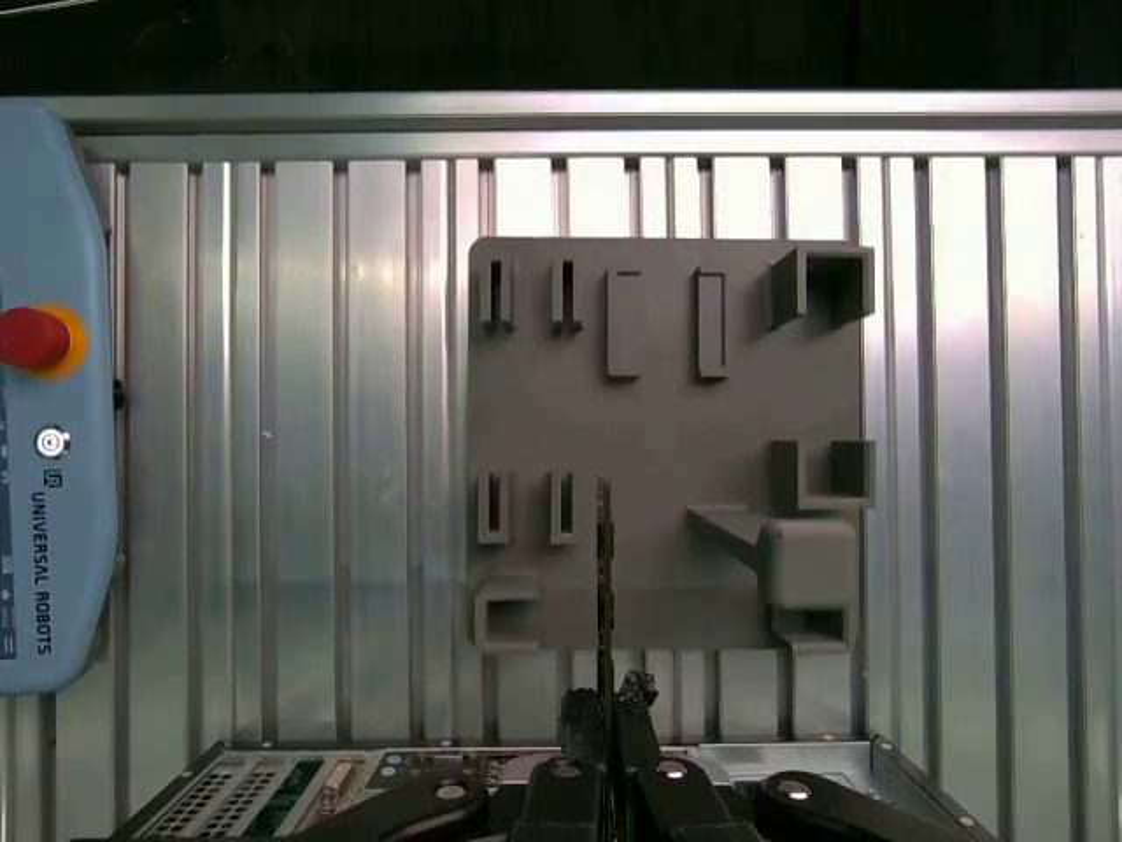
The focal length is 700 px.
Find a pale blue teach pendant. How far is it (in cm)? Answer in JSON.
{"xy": [53, 404], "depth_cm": 33.5}
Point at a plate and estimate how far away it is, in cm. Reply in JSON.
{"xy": [702, 423], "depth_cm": 36.5}
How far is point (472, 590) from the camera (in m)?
0.37
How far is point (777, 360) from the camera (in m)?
0.37
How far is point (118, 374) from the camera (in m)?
0.37
